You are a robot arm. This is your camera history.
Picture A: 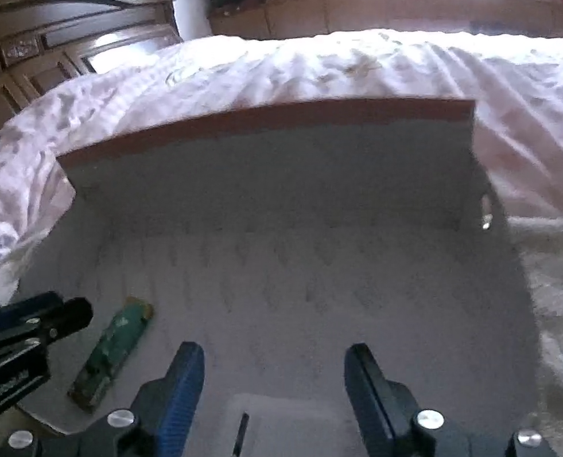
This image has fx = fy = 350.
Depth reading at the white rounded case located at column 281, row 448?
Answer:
0.115m
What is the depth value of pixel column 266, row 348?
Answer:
0.174m
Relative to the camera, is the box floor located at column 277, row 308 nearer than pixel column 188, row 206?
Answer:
Yep
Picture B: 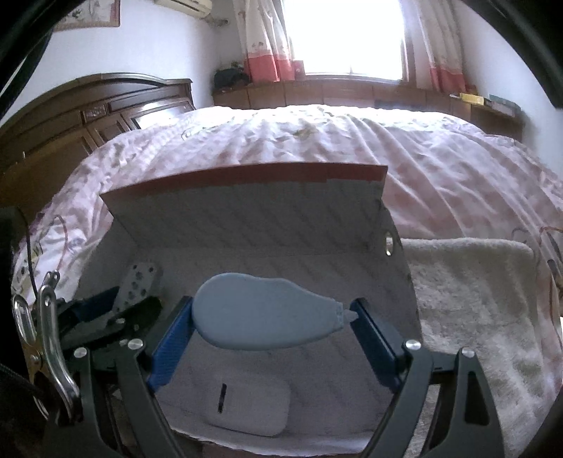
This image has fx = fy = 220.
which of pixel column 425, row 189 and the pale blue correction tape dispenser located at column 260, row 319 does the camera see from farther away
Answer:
Pixel column 425, row 189
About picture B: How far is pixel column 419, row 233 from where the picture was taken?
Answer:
0.197m
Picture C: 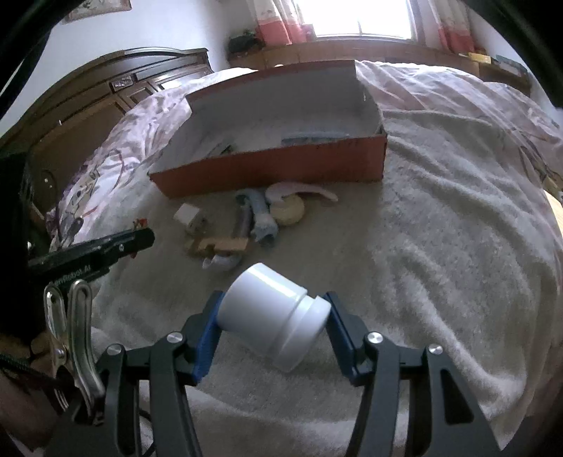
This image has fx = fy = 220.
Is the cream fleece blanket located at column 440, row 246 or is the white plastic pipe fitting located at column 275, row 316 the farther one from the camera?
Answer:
The cream fleece blanket
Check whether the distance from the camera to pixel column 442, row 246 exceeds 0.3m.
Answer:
Nope
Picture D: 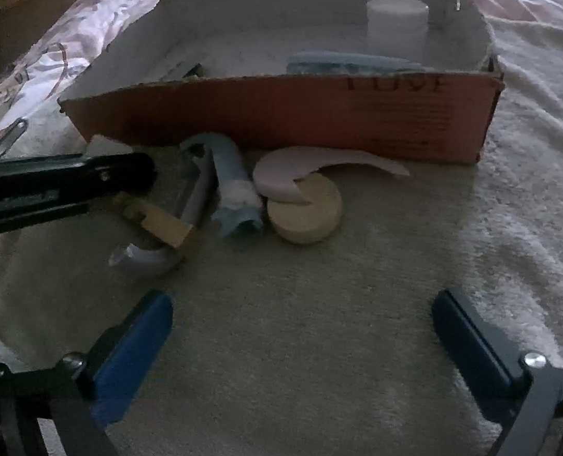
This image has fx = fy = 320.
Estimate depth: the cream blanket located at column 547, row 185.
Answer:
0.115m
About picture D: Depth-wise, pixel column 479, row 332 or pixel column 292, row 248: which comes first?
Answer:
Pixel column 479, row 332
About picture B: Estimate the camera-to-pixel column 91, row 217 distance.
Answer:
0.397m
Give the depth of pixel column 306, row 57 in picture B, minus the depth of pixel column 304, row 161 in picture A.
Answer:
1.657m
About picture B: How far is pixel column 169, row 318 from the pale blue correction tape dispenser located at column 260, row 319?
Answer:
0.044m
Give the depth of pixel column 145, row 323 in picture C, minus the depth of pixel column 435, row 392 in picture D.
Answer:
0.087m
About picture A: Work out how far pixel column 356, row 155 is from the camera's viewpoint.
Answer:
0.186m
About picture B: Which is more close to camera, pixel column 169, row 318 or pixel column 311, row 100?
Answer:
Pixel column 169, row 318
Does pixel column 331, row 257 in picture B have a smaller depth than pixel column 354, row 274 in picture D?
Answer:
Nope
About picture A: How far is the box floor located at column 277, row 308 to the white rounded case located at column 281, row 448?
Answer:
0.085m
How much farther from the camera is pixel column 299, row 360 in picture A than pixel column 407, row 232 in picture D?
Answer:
0.041m
